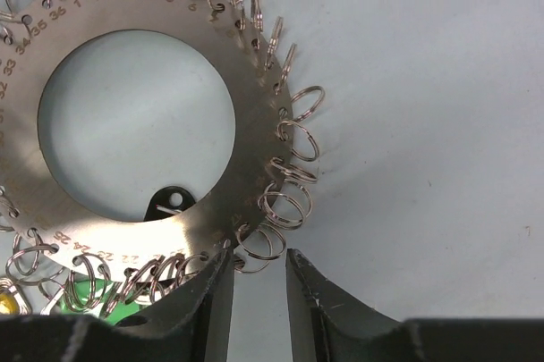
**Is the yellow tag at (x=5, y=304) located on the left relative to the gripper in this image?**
Yes.

